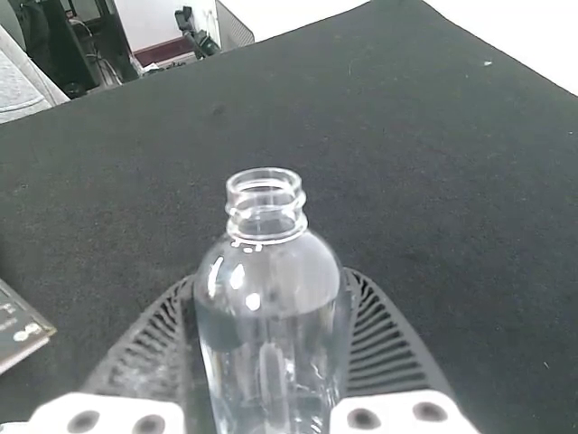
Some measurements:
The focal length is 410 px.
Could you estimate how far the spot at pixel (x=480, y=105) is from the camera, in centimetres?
36.3 cm
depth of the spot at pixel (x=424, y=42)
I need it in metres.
0.419 m
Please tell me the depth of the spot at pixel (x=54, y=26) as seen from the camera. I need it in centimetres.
106.7 cm
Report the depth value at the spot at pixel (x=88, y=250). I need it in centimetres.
31.3 cm
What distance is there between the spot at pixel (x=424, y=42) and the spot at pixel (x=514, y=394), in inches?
13.1 in
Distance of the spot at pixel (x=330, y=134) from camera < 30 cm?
no
